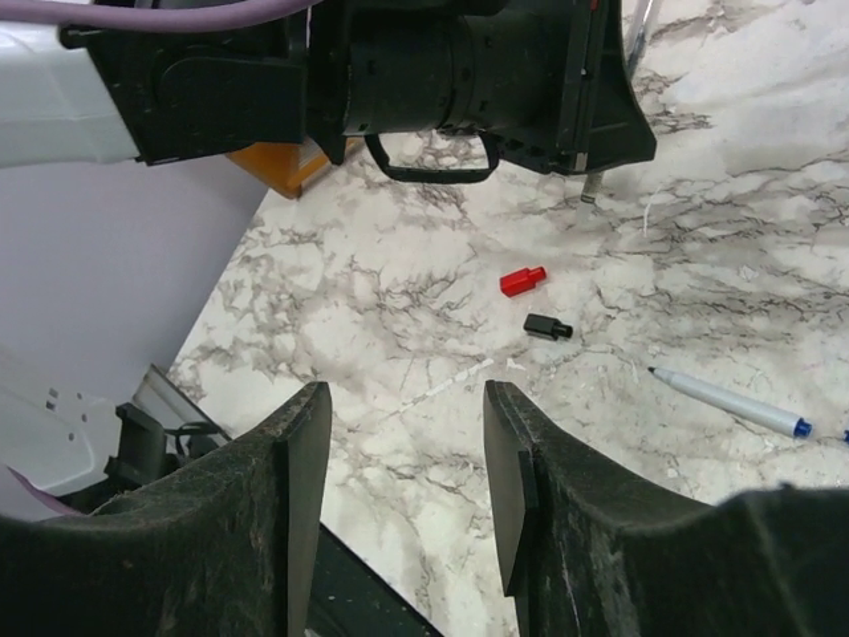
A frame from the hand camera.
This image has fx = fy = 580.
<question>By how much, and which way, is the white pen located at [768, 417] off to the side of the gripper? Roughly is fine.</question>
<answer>It's 18cm right.</answer>
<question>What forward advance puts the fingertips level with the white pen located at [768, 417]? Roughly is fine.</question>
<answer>It's 6cm.</answer>
